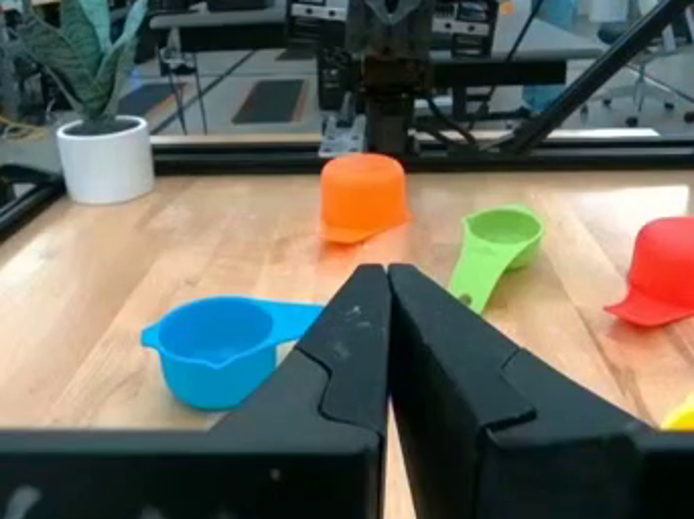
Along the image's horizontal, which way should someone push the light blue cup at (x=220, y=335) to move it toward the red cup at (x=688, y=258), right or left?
Right.
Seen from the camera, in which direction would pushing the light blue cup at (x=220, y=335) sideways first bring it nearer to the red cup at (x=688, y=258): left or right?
Right.
